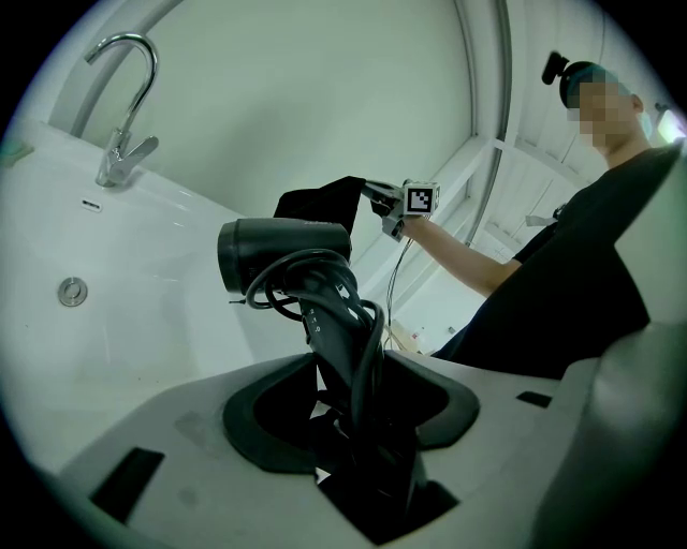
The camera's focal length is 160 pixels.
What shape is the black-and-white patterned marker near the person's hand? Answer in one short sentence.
The marker is square.
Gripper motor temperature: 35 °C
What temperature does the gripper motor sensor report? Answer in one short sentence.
The gripper motor temperature is 35 °C.
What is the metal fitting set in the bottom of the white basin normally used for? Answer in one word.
Draining
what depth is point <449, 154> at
The distance from the camera to point <449, 154> comes out to 39.9 in.
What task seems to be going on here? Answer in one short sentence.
Someone seems to be handling a black hair dryer with grippers beside a white basin.
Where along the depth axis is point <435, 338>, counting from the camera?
Looking through the camera, point <435, 338> is about 103.4 in away.
